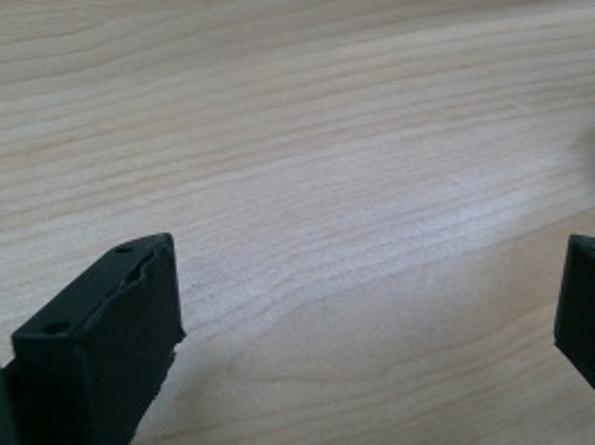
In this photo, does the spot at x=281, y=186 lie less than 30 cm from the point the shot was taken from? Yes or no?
Yes
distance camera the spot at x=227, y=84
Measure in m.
0.160 m
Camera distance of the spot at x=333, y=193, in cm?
13.9 cm
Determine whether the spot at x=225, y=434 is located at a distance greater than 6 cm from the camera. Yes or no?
Yes
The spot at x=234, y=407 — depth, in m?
0.107 m
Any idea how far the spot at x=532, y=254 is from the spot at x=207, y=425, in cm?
9.4 cm
